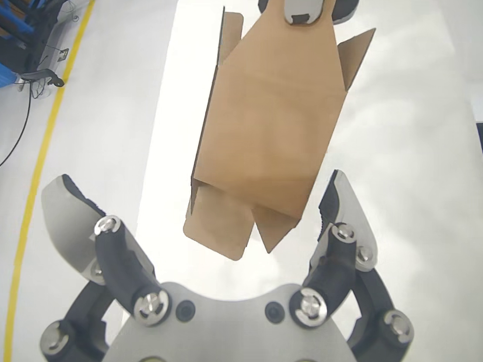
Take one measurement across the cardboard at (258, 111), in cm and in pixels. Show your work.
True size ~ 7.8 cm
Endpoints: (210, 93), (329, 140)
Apparent size = sqrt((329 - 210)**2 + (140 - 93)**2) = 128 px
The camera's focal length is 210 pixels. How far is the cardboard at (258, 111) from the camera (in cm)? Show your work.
Depth = focal length * true size / apparent size = 210 * 7.8 / 128 = 12.8 cm
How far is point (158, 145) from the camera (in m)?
0.446
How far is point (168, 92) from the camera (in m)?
0.478
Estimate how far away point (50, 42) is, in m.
1.915
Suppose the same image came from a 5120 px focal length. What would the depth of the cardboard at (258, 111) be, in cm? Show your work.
Depth = focal length * true size / apparent size = 5120 * 7.8 / 128 = 312.0 cm
